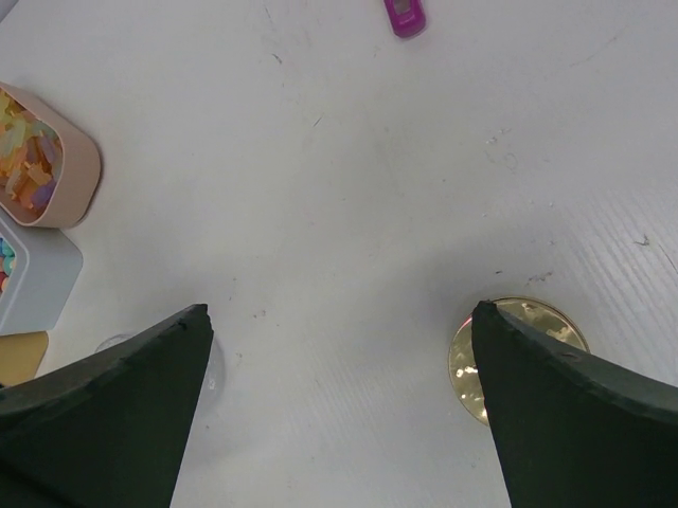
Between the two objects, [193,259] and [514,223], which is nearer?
[514,223]

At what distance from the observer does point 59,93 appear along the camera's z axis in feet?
1.609

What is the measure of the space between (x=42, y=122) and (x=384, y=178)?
1.174ft

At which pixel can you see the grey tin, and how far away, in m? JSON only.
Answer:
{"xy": [37, 287], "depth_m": 0.438}

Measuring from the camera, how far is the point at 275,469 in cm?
35.6

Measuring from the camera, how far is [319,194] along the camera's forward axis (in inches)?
13.74

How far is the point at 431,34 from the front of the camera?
12.43 inches

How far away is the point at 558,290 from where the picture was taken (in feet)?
0.899

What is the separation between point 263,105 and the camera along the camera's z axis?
37.5cm

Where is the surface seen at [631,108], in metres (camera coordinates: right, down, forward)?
(0.170, -0.085, 0.262)

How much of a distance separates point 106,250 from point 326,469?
296 millimetres

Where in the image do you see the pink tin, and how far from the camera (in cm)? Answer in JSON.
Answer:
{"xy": [79, 180], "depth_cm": 43.5}

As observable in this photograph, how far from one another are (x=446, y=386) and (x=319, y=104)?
0.227 meters

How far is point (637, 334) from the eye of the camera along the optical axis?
25.6cm

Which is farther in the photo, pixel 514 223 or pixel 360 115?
pixel 360 115

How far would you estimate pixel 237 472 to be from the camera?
1.219 feet

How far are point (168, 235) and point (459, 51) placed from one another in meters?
0.285

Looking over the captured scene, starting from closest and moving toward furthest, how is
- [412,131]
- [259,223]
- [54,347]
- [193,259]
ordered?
[412,131], [259,223], [193,259], [54,347]

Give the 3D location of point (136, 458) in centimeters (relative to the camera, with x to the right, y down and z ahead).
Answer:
(-4.3, 4.3, 9.6)
